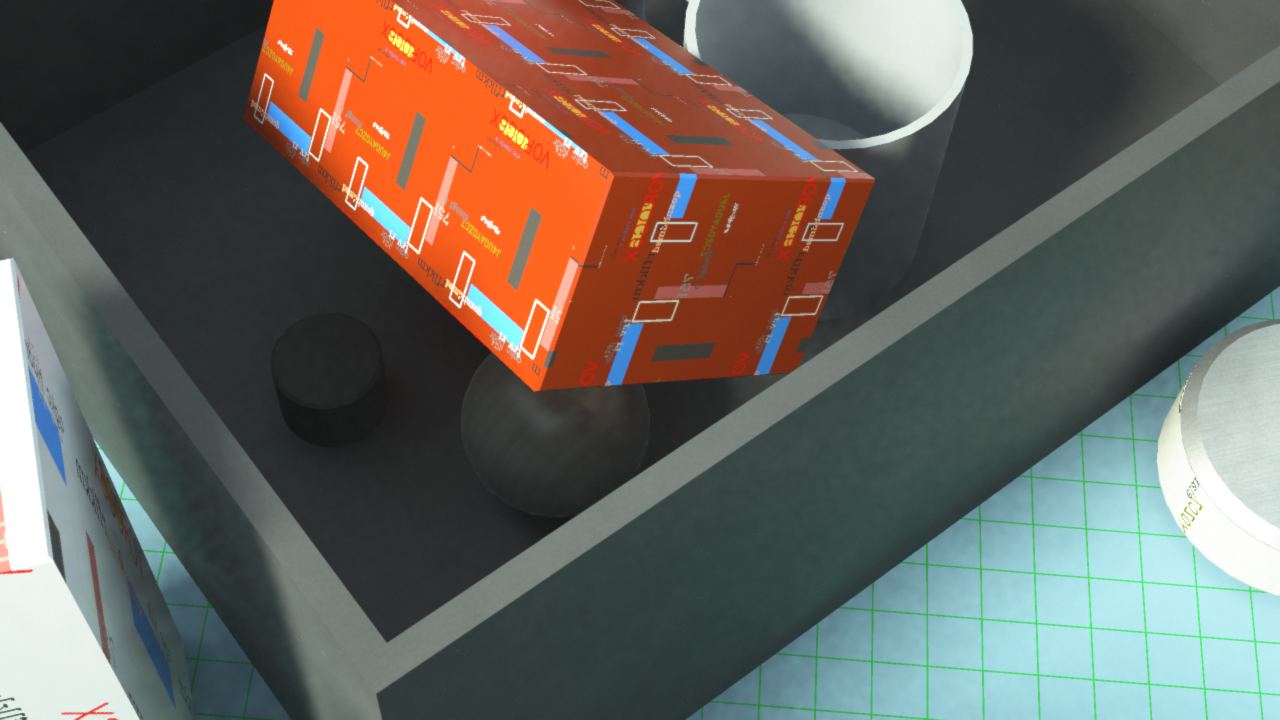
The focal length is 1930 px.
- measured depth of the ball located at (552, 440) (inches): 22
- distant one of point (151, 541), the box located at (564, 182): point (151, 541)
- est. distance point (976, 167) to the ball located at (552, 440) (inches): 8
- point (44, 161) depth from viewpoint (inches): 26
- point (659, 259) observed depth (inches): 19
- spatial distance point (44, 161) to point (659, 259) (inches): 11
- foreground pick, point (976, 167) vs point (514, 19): point (514, 19)
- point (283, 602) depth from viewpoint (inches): 17
